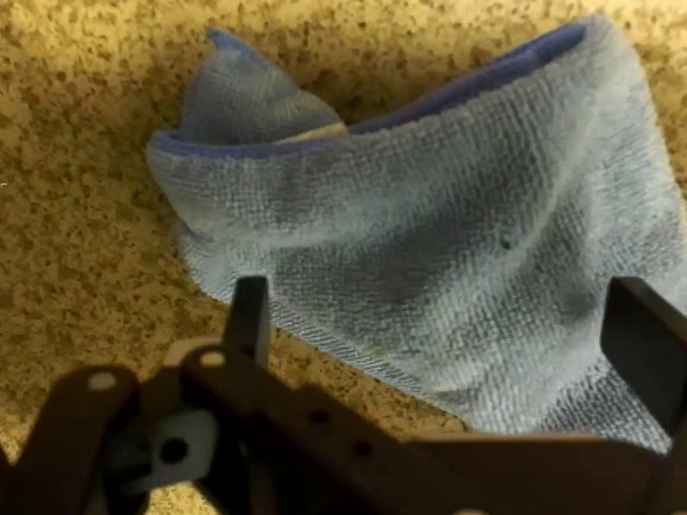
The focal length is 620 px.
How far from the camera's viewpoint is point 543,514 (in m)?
0.083

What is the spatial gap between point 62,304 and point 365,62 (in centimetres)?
18.3

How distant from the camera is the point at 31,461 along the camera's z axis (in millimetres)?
88

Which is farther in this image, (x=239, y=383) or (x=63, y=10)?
(x=63, y=10)

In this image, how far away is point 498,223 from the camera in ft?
0.556

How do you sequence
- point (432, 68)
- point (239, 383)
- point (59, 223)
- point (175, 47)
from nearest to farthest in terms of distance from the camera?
point (239, 383) → point (432, 68) → point (175, 47) → point (59, 223)

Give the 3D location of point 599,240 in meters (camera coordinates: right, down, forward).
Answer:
(0.072, -0.005, 0.177)

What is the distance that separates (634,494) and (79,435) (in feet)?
0.261

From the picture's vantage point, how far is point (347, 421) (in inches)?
3.61

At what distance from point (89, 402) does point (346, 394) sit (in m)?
0.174

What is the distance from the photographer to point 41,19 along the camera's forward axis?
0.801 ft

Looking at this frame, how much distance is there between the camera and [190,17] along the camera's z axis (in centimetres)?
22.8

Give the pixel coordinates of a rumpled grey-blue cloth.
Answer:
(456, 232)

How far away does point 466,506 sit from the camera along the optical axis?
73 millimetres

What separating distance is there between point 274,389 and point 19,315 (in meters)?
0.249

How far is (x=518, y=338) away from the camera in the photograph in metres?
0.181

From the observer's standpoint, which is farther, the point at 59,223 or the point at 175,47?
the point at 59,223

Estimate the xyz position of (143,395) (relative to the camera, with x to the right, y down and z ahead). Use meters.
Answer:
(-0.036, 0.025, 0.111)
